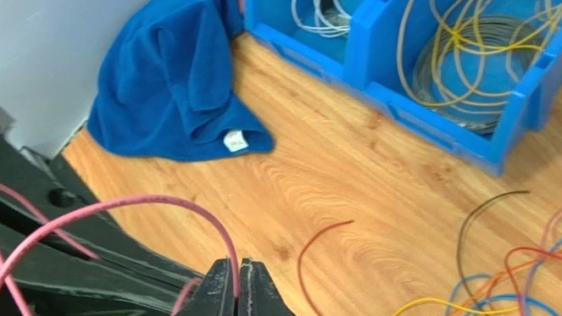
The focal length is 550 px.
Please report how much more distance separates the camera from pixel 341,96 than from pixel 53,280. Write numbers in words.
forty-three centimetres
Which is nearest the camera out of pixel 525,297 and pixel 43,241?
pixel 43,241
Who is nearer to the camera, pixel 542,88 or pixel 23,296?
pixel 23,296
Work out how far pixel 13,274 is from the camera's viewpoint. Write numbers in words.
seventeen centimetres
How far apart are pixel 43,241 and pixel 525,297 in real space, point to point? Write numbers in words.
forty-one centimetres
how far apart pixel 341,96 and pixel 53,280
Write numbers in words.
forty-seven centimetres
